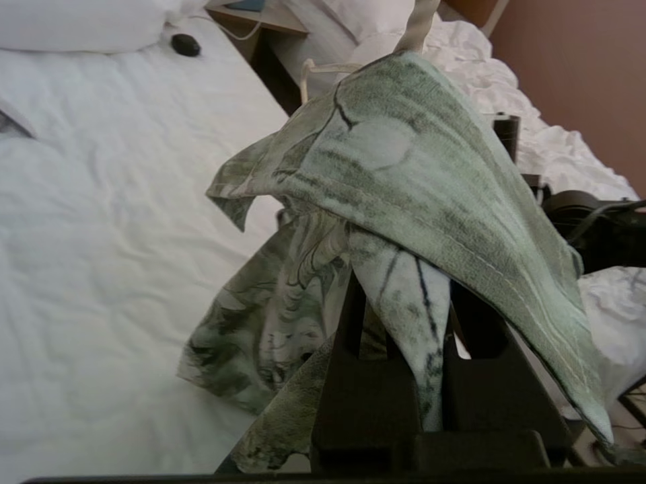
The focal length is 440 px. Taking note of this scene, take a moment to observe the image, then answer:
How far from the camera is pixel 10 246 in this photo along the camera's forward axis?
0.548m

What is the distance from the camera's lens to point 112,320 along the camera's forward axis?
525 millimetres

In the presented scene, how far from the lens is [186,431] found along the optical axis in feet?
1.568

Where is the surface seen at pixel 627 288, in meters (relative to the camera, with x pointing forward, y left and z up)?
(1.153, -0.873, -0.134)

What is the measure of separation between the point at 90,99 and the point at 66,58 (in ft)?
0.415

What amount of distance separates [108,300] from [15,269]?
0.104m

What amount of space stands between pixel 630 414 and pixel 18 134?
219.6cm

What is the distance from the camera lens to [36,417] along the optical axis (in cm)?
43.2

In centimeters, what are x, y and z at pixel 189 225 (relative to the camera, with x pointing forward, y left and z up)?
(67.1, 19.8, 2.5)

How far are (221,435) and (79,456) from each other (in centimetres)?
13.3

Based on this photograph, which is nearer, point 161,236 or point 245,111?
point 161,236

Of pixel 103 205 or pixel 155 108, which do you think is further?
pixel 155 108

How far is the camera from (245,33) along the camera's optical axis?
156.5 centimetres

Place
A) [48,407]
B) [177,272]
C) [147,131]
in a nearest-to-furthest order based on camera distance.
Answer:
[48,407], [177,272], [147,131]

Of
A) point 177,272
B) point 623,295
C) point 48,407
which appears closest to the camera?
point 48,407

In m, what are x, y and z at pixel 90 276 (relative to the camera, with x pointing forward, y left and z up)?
(0.555, 0.281, -0.043)

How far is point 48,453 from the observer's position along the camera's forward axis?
417mm

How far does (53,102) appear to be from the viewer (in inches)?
29.58

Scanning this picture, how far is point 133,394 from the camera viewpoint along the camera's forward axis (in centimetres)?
47.9

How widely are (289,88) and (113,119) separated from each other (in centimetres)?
115.7

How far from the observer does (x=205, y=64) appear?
3.344 feet

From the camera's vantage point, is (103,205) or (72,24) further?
(72,24)

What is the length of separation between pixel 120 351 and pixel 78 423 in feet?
0.279
